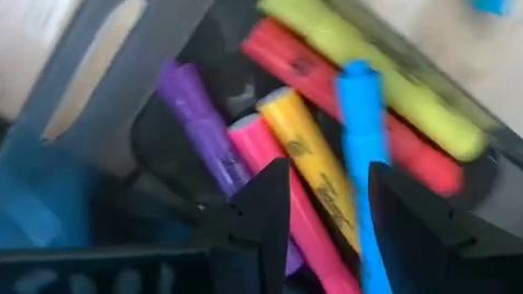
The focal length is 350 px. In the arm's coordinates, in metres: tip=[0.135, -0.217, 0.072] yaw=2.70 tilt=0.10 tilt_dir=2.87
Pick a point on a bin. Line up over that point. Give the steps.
Bin: at (93, 78)
Spot straight below the gripper: (313, 120)
Error right in the image: about -0.103 m
Error up in the image: about 0.016 m
Image right, in the arm's axes = (cos(yaw), sin(yaw)) = (cos(2.70), sin(2.70)) = (-0.904, 0.427)
Image up, in the arm's axes = (-sin(yaw), cos(yaw)) = (-0.427, -0.904)
Move = error right * image right + error up * image up = -0.103 * (-0.904, 0.427) + 0.016 * (-0.427, -0.904) = (0.086, -0.058) m
Target = tip + move = (0.135, -0.217) + (0.086, -0.058) = (0.221, -0.275) m
Length of the move = sqrt(0.086^2 + (-0.058)^2) = 0.104 m
Lined up to begin with (within 0.02 m)? 0.104 >= 0.02, so no
